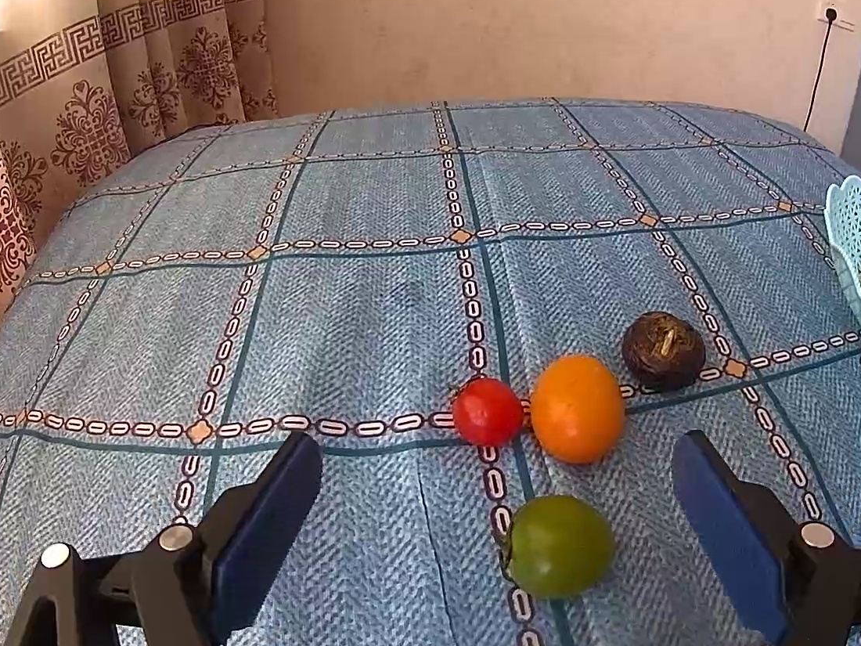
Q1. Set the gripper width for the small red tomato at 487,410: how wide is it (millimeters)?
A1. 26 millimeters

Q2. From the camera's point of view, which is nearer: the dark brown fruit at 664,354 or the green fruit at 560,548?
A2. the green fruit

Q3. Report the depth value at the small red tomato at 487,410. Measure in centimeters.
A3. 17.8 centimeters

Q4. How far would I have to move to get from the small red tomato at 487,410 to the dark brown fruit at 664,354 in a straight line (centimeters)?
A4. 8.1 centimeters

